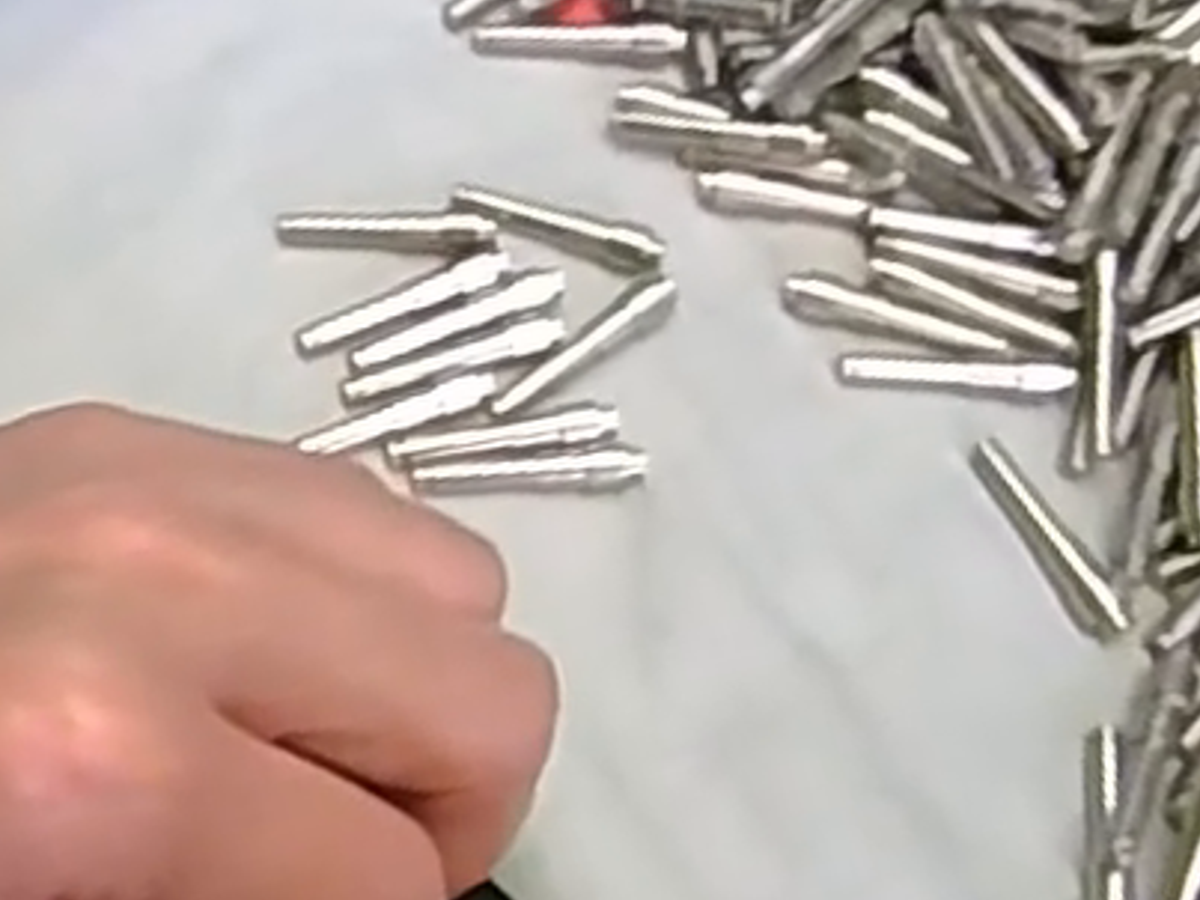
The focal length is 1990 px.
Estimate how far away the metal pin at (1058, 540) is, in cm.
24.9
